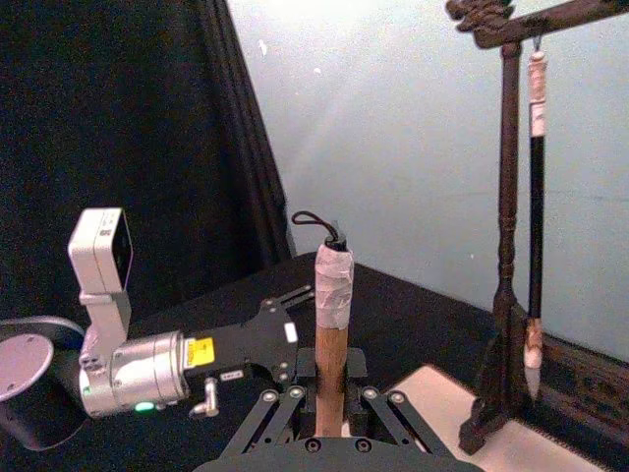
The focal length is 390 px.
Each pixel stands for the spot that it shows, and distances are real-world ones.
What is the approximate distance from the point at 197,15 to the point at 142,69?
0.575 feet

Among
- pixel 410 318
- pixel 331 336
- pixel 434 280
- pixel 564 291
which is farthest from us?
pixel 434 280

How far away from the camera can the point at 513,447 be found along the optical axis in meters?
0.336

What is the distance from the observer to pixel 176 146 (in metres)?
0.859

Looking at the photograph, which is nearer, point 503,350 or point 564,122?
point 503,350

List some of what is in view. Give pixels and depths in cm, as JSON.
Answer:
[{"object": "brush", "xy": [332, 294], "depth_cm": 13.3}]

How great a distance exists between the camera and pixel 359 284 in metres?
0.687

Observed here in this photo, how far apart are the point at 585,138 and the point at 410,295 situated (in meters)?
0.329

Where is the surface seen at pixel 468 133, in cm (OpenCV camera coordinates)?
(19.3, -12.8, 47.6)

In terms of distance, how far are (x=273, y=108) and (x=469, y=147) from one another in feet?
1.607

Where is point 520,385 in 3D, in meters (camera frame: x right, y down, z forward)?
(0.176, 0.127, 0.325)

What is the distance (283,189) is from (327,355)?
0.817m

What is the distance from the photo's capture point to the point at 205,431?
415 millimetres

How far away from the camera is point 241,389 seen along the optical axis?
0.466 metres

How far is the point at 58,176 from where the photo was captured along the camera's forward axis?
2.451ft

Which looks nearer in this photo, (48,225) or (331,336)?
(331,336)

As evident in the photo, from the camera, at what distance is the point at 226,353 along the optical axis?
1.052ft

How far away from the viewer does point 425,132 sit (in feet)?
1.740
